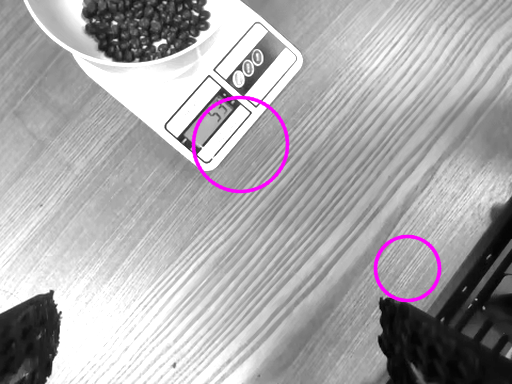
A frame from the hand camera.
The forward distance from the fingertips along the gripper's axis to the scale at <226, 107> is 26 cm.
